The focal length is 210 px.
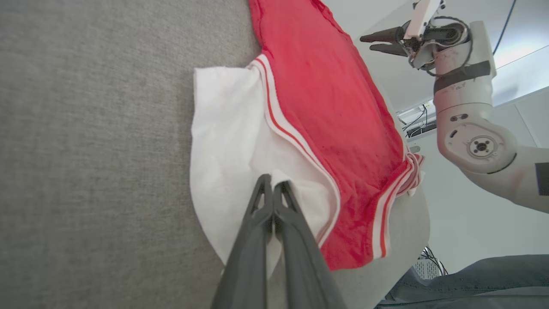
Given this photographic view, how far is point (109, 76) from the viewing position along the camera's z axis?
94 mm

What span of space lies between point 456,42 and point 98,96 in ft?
1.428

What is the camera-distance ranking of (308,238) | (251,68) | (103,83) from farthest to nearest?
(251,68)
(103,83)
(308,238)

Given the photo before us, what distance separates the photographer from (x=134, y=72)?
10.1cm

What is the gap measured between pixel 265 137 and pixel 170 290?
0.098 metres

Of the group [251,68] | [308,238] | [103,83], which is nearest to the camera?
[308,238]

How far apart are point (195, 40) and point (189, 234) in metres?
0.113

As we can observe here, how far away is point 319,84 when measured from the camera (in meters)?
0.223

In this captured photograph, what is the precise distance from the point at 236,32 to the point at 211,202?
0.411 ft

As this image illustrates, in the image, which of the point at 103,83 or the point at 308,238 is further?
the point at 103,83

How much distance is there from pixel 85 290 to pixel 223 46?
146 millimetres

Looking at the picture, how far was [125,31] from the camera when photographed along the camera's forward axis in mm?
103

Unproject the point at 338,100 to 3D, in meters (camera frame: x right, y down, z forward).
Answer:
(0.075, -0.056, 0.246)

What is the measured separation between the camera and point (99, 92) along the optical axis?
9.0cm

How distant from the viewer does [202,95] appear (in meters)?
0.119

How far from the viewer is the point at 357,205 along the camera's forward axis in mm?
207

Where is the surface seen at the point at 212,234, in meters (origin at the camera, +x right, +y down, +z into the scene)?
(-0.031, 0.044, 0.108)

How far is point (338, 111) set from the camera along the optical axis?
0.238 metres

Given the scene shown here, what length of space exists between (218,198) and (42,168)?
2.69 inches

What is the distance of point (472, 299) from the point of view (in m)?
0.408

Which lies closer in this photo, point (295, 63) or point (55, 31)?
point (55, 31)

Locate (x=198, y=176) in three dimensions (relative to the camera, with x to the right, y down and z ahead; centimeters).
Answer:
(-3.9, 1.4, 10.9)

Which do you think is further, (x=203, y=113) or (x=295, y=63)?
(x=295, y=63)
